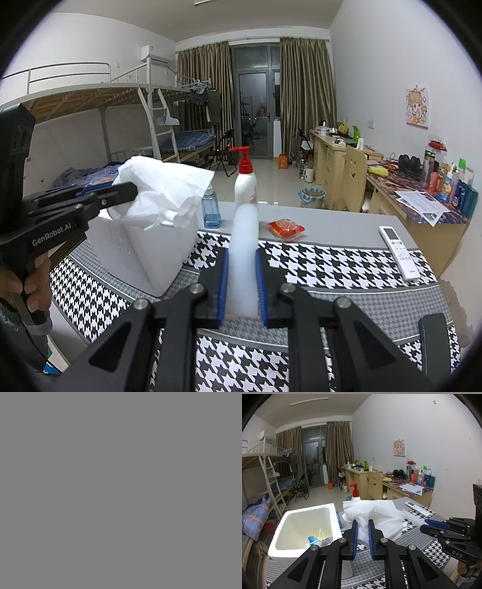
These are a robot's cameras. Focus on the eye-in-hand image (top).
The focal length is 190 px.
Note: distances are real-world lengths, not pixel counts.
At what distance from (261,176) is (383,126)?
81.36 inches

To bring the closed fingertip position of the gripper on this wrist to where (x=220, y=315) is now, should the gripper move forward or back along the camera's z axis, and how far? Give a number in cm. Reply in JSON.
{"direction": "back", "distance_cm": 6.5}

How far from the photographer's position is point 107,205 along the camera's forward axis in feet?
0.420

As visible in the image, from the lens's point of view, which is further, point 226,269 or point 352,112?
point 352,112

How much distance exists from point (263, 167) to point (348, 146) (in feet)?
7.905

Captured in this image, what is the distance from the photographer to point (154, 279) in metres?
0.252

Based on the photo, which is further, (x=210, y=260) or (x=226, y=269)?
(x=210, y=260)

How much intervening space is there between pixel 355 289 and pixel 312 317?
0.292 m

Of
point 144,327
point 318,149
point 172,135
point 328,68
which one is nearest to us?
point 144,327

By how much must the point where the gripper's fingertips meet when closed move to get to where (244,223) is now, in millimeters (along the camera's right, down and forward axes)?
(2, -23, 19)

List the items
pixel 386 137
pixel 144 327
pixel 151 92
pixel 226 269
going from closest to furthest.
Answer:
pixel 144 327, pixel 226 269, pixel 386 137, pixel 151 92

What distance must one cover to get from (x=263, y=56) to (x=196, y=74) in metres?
1.519

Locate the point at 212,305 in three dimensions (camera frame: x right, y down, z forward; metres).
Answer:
(-0.012, 0.042, 0.069)

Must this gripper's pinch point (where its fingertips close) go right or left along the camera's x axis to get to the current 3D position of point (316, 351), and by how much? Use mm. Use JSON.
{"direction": "right", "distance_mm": 22}

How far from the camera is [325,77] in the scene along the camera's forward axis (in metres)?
2.718

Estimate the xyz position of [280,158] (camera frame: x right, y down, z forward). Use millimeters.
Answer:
(733, -878, 3299)

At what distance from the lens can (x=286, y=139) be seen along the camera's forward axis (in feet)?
11.533

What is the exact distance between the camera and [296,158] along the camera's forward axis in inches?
131.97

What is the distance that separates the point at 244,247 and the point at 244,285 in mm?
29

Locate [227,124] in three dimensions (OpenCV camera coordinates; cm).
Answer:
(-28.0, -172.6, 364.9)

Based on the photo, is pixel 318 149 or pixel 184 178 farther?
pixel 318 149

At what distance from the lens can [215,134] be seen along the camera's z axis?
3.758 meters

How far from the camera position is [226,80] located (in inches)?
126.81

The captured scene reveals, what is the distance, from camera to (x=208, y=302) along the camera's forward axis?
0.232 feet

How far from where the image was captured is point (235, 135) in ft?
12.685

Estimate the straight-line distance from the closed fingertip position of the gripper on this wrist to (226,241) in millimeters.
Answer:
287

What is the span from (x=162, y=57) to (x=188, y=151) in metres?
2.343
